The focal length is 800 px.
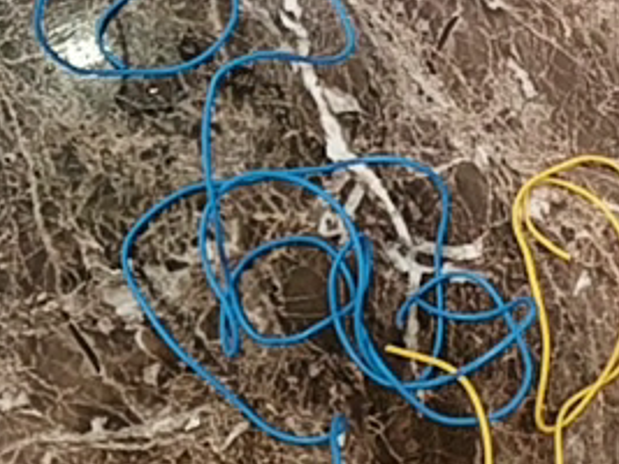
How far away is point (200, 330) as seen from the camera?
240mm

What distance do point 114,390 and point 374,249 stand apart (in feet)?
0.301

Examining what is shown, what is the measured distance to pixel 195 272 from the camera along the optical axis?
0.802 feet

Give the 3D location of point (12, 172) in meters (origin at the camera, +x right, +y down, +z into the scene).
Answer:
(-0.095, -0.018, 0.243)

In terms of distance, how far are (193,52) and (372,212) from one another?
8.0 cm

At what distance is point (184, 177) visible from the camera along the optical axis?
251 mm

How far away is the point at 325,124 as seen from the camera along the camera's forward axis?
26.2 cm

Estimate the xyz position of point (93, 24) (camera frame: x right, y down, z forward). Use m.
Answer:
(-0.074, -0.071, 0.260)

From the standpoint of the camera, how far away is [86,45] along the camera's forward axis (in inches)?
10.14

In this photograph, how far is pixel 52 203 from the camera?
0.243 metres

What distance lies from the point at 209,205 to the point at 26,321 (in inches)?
2.68

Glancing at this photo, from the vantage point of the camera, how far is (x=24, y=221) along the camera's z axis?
0.789 ft

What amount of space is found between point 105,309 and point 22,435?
47mm

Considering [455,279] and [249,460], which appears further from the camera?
[455,279]

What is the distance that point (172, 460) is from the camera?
23.0cm

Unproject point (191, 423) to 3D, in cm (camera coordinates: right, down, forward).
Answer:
(-3.4, 5.8, 23.3)

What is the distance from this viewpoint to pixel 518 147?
0.269m

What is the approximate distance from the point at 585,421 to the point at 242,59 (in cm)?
16.7

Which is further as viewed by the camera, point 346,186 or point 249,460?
point 346,186

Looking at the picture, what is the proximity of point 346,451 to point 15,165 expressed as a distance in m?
0.138

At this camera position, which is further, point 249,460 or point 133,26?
point 133,26
